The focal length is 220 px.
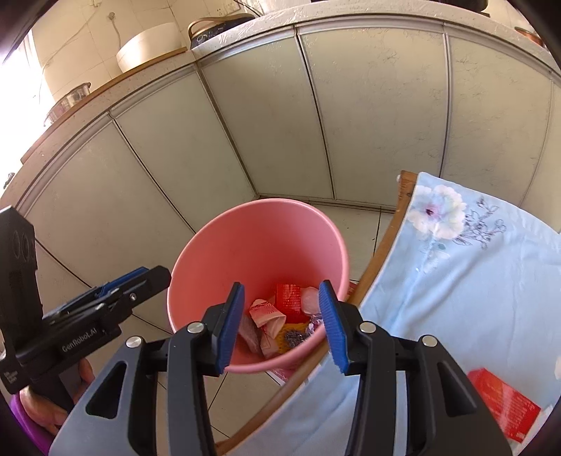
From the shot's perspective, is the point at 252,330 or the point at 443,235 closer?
the point at 443,235

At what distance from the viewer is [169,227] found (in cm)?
62.3

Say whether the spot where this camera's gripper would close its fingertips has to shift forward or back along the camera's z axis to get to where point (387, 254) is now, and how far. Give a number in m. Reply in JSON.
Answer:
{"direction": "forward", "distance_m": 0.074}

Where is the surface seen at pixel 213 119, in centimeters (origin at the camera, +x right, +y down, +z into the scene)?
(-25.4, -41.8, 69.9)

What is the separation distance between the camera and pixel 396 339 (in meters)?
0.07

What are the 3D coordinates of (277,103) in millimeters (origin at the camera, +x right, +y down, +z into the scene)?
(-14, -413, 607)

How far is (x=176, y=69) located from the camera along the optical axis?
19.17 inches

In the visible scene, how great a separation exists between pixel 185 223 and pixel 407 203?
660mm

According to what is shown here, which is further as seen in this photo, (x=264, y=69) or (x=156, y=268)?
(x=264, y=69)

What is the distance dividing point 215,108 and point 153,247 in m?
0.54

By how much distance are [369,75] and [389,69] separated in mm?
61

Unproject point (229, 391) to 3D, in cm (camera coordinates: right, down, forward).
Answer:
(-17.4, 53.2, 55.5)

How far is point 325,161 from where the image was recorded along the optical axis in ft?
2.38

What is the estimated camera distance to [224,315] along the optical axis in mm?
89

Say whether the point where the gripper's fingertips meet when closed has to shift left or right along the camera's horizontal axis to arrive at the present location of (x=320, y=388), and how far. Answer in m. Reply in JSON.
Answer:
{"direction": "right", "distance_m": 0.031}

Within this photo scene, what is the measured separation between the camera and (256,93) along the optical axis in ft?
1.97

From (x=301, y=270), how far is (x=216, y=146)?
2.003 feet

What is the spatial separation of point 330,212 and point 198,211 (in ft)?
1.74

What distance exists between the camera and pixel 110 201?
0.43 meters

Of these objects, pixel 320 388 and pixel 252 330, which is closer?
pixel 320 388

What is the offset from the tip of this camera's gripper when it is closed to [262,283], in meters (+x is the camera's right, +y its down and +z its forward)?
(-0.037, 0.062, 0.267)

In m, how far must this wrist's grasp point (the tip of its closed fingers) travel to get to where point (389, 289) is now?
0.11

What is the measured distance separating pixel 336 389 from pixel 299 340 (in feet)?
0.64

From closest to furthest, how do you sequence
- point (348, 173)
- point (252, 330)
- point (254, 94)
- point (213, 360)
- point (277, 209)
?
point (213, 360)
point (277, 209)
point (252, 330)
point (254, 94)
point (348, 173)

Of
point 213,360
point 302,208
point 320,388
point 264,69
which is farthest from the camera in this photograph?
point 264,69

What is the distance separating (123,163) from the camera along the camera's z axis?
17.45 inches

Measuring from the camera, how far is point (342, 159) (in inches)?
27.15
